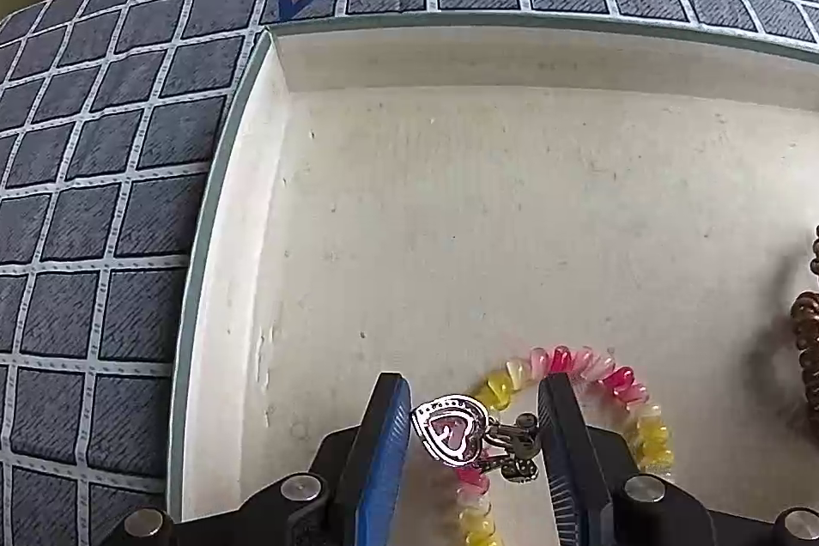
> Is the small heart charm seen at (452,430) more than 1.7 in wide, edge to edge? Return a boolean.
False
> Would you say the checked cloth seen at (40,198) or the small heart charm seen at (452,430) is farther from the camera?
checked cloth
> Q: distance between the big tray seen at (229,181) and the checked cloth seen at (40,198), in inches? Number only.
4.8
